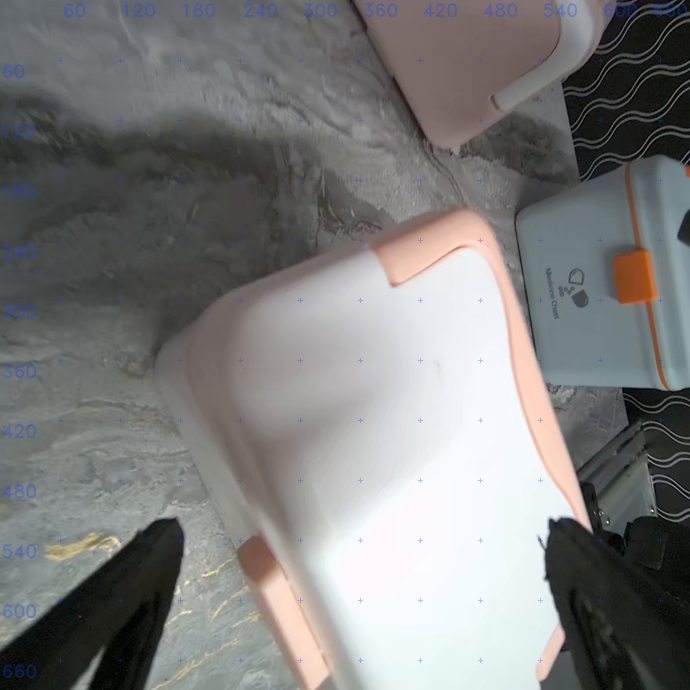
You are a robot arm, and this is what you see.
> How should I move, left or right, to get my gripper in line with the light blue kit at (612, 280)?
Right
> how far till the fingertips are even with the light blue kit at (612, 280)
About 12.2 inches
